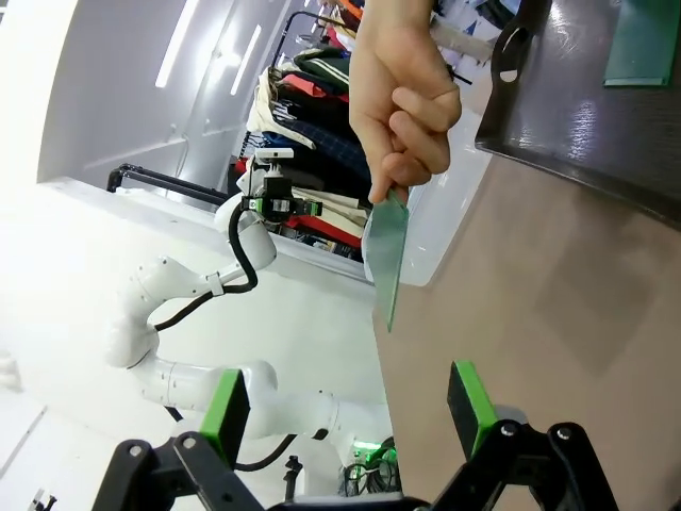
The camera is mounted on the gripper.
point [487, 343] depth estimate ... 0.42 m
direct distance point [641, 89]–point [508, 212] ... 0.25 m
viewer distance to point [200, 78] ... 3.50 m
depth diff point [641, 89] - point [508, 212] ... -0.23 m
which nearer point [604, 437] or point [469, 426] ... point [469, 426]
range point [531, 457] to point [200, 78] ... 4.24 m
